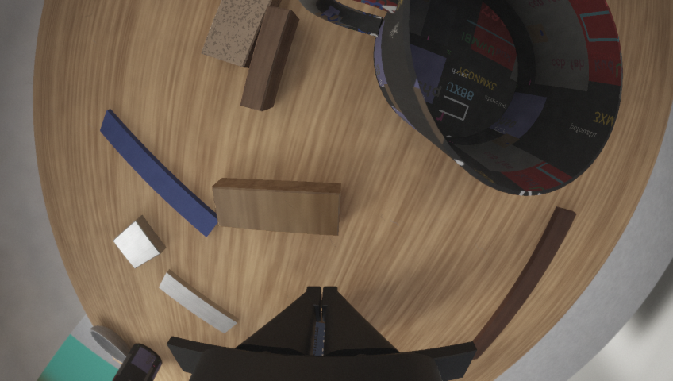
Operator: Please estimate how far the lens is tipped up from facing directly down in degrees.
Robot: 24°
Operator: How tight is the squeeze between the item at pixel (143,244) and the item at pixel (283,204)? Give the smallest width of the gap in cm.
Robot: 7.5 cm
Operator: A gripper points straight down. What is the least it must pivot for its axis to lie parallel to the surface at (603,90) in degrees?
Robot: 0°
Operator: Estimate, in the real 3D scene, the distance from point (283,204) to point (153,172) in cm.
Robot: 10.0 cm
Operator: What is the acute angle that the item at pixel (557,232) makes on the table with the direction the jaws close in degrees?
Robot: 79°
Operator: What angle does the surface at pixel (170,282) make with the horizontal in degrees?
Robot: 1°
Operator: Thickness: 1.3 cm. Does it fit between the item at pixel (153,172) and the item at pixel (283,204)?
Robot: no
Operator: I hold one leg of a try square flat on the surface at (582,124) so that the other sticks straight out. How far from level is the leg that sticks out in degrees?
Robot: 0°
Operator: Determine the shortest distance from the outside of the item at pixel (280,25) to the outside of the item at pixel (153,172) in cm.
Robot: 7.6 cm
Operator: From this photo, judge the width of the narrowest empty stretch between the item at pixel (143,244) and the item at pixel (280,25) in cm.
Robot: 13.4 cm
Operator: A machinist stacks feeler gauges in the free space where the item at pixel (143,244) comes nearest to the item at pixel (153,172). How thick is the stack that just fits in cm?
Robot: 3.5 cm
